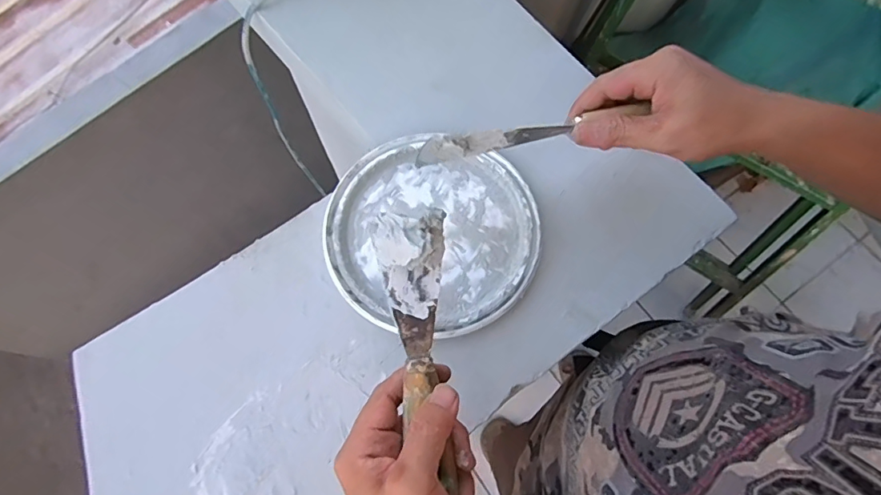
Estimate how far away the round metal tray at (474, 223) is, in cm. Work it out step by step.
Edge pixels: (322, 236), (541, 236)
Actual size ≈ 18.4 cm
Size in pixels = 541 - 322 = 219 px
Focal length ≈ 490 px
Depth = focal length · actual size / size in pixels = 490 · 18.4 / 219 = 41.2 cm
